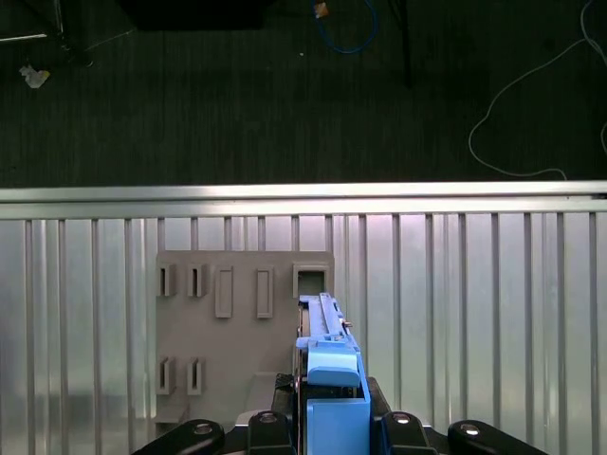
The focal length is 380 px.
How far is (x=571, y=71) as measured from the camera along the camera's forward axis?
128.8cm

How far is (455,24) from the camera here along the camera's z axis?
127.8 centimetres

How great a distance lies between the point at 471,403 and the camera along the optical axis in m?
0.449

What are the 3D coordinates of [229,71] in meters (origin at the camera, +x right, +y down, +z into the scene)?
(-0.254, -0.546, 1.267)

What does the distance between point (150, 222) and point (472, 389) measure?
0.435m

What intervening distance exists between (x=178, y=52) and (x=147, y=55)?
0.352ft

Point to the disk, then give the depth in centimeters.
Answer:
[329, 346], 13.4 centimeters

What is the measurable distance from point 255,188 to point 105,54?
116.8cm

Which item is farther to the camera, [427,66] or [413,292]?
[427,66]

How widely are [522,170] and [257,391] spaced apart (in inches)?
49.39

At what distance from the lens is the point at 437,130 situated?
1277 millimetres

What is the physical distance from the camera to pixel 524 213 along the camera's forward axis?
44.9cm

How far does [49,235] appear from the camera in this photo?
442 mm

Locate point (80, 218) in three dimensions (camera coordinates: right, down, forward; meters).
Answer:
(-0.266, -0.016, 0.442)

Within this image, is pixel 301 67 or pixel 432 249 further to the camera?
pixel 301 67

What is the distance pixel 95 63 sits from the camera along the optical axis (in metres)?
1.263

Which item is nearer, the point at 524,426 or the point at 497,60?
the point at 524,426

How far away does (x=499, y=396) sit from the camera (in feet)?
1.475

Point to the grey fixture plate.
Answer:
(238, 323)
